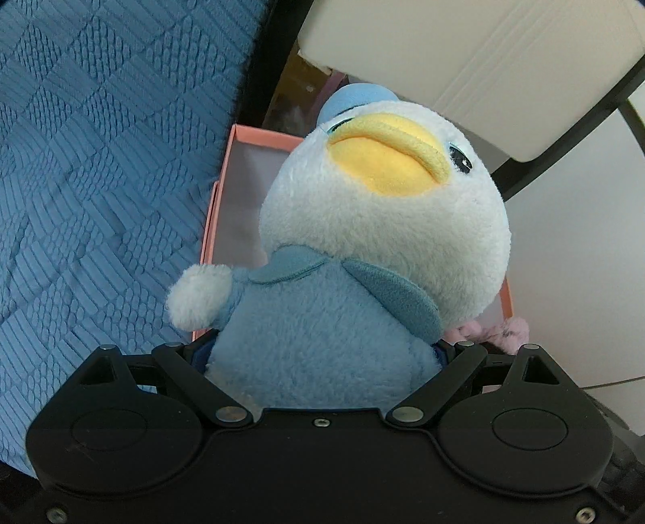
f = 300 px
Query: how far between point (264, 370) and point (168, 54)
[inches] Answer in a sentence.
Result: The vector from point (264, 370) to point (168, 54) has a length of 9.8 inches.
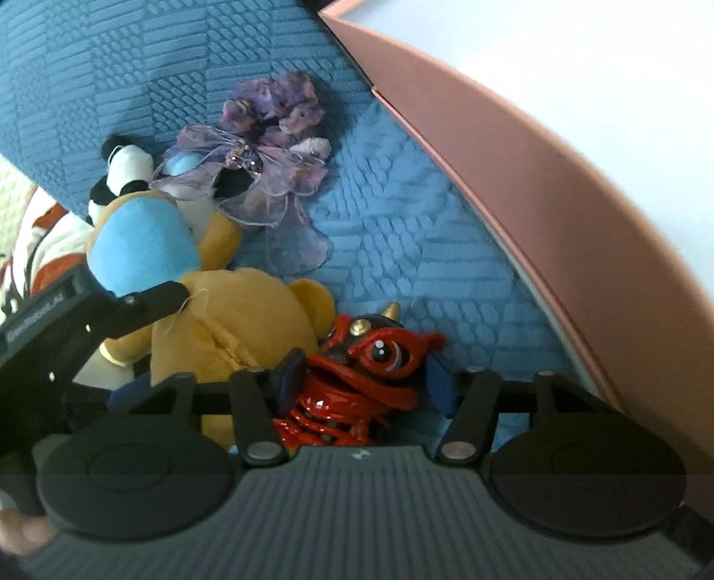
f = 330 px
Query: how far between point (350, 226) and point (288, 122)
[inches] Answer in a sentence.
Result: The vector from point (350, 226) to point (288, 122) has a length of 4.2 inches.
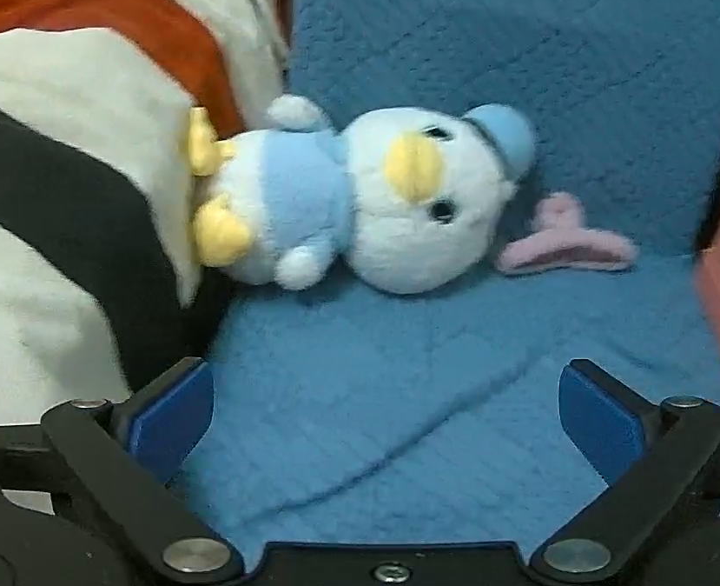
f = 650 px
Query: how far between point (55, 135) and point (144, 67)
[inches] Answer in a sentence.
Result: The vector from point (55, 135) to point (144, 67) has a length of 3.7 inches.
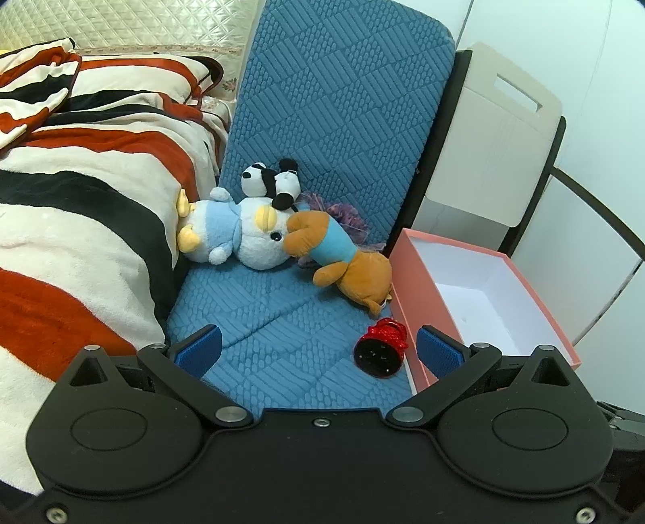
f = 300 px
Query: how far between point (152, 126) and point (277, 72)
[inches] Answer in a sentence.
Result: The vector from point (152, 126) to point (277, 72) has a length of 10.4 inches.
